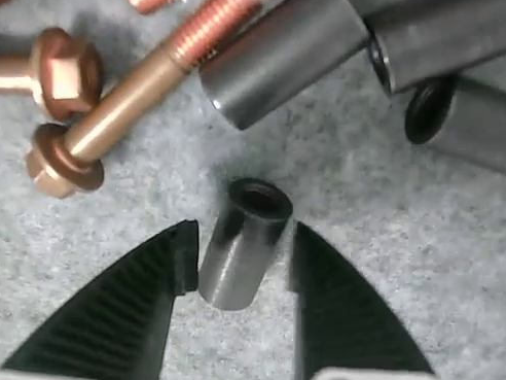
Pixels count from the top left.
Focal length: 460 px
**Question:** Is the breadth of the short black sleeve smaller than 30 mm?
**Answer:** yep

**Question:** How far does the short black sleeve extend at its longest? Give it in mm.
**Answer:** about 36 mm

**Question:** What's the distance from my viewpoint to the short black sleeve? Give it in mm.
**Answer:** about 115 mm

